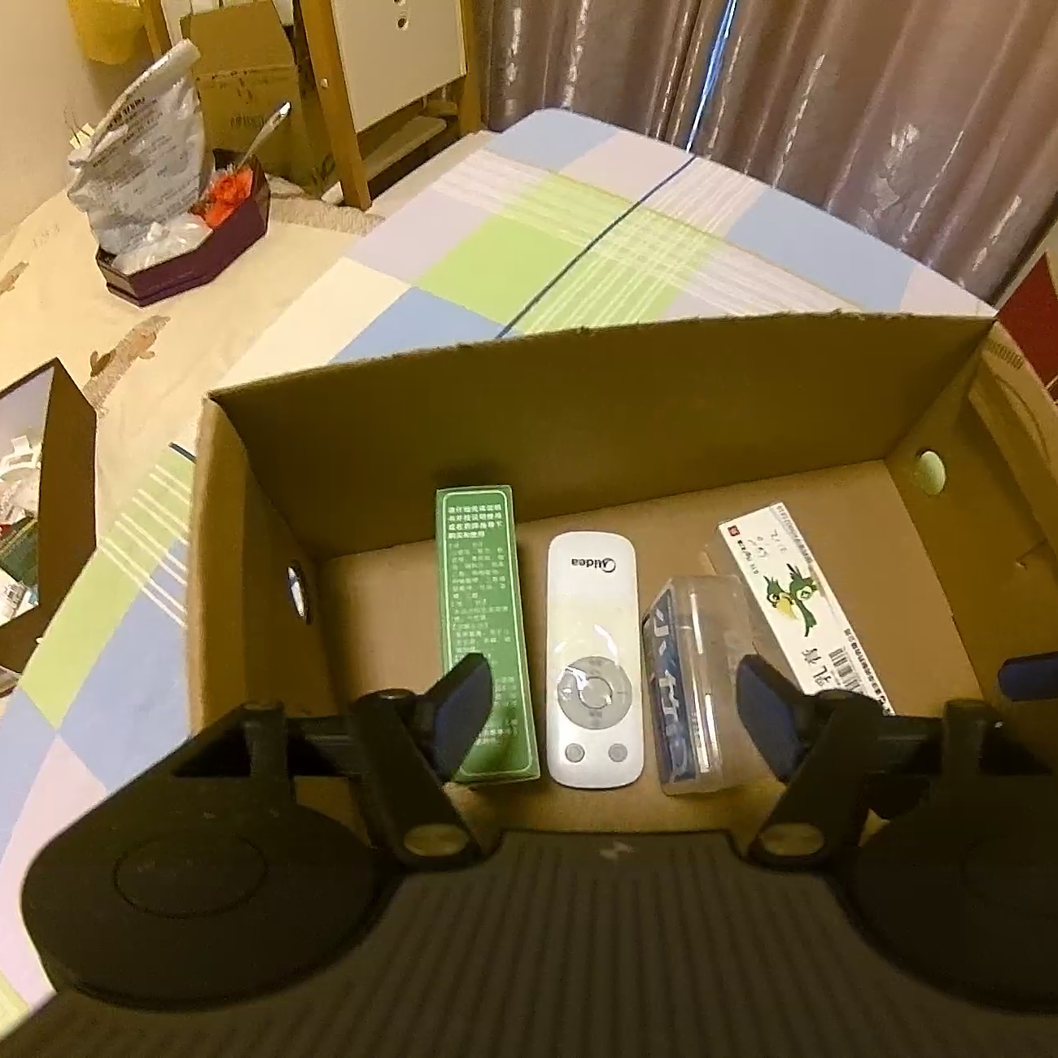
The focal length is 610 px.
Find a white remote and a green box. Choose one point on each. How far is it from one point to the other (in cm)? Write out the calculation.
White remote: pixel (593, 633), depth ≈ 26.1 cm
Green box: pixel (480, 615), depth ≈ 21.5 cm
Gap across the image ≈ 4.2 cm
Depth gap = 26.1 - 21.5 = 4.6 cm
Total distance = sqrt(gap across the image^2 + depth gap^2) = sqrt(4.2^2 + 4.6^2) = 6.2 cm
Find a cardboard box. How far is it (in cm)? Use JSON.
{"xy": [652, 435], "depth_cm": 25.6}
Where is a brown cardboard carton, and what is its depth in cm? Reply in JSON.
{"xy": [245, 72], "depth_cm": 63.6}
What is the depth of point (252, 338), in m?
0.650
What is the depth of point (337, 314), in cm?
33.9
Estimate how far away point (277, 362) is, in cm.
31.8
